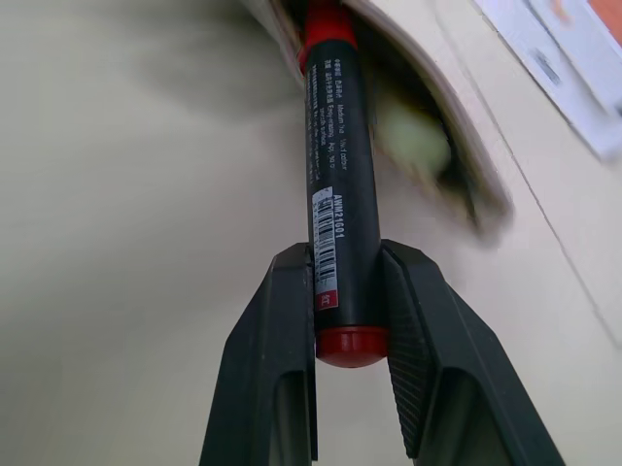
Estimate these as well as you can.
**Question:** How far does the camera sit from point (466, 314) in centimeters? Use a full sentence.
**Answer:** In this image, the depth of point (466, 314) is roughly 7cm.

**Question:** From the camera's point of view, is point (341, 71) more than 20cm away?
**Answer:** No.

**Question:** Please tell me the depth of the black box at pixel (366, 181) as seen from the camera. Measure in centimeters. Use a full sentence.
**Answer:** I don't see any black box in this image.

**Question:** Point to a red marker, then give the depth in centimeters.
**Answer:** (336, 203), 9cm

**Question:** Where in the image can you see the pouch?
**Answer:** (414, 135)

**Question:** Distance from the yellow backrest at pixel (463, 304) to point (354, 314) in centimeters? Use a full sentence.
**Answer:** I don't see the yellow backrest anywhere in the frame.

